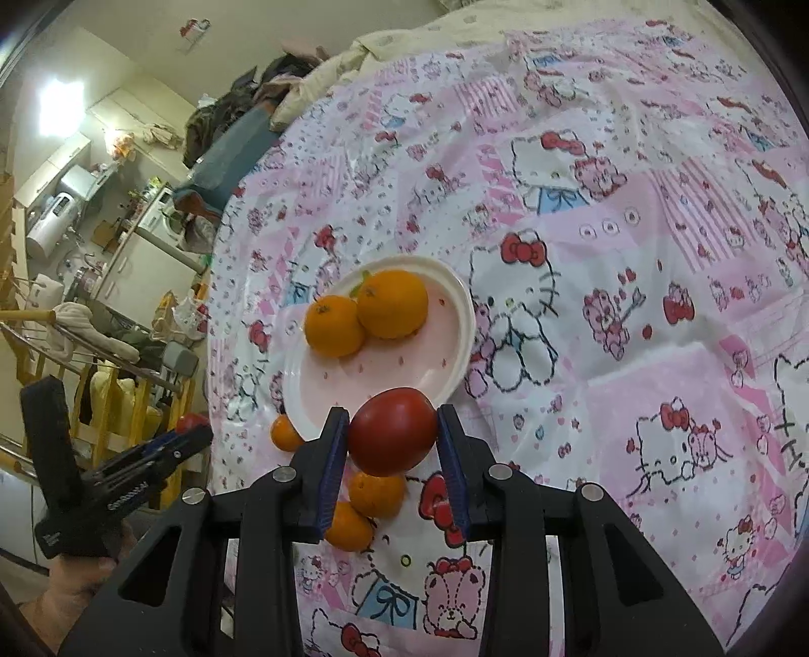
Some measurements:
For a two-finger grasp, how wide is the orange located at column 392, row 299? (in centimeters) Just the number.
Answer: 6.0
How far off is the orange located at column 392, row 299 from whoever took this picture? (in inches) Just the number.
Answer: 9.9
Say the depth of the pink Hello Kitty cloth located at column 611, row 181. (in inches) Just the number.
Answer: 7.9
